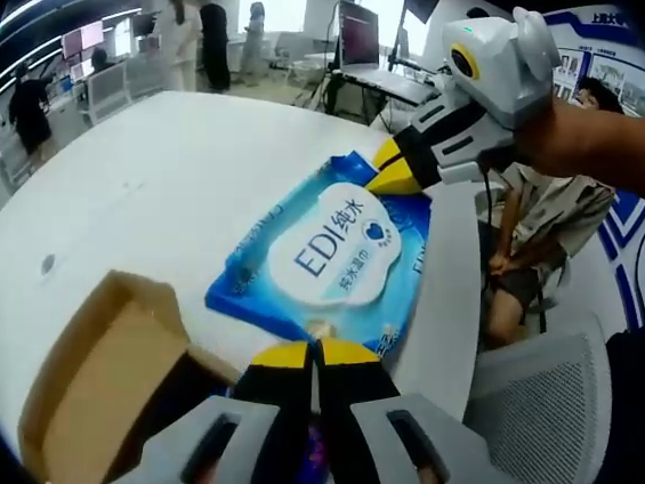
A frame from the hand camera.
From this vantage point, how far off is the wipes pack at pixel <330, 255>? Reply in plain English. The camera sees the wipes pack at pixel <330, 255> at a depth of 149mm.
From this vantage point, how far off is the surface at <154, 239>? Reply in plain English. The camera sees the surface at <154, 239> at a depth of 267mm.
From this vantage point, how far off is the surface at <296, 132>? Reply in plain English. The camera sees the surface at <296, 132> at a depth of 495mm.
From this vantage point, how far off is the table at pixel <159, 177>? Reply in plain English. The camera sees the table at pixel <159, 177> at a depth of 347mm.
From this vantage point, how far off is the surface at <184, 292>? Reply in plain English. The camera sees the surface at <184, 292> at a depth of 231mm.
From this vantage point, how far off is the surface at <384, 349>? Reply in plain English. The camera sees the surface at <384, 349> at a depth of 129mm.
